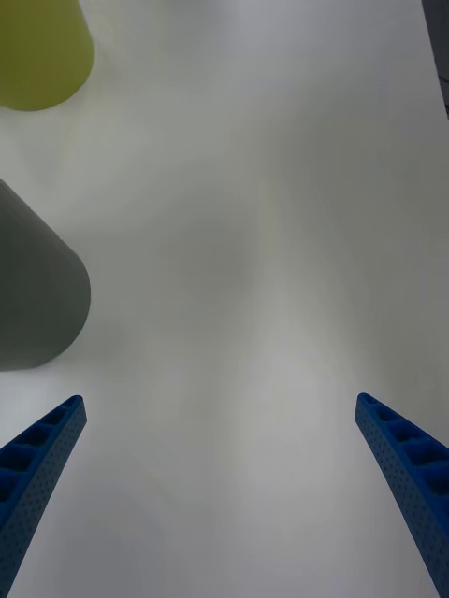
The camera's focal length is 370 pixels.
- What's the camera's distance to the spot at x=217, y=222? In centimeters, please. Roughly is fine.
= 43
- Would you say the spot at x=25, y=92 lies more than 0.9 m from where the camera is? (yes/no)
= No
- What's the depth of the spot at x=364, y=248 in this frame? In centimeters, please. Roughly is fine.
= 41
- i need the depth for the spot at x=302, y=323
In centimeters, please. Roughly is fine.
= 40
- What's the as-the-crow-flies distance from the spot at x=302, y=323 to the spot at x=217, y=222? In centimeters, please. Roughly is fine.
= 15
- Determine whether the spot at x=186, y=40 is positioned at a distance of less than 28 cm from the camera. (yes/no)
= No
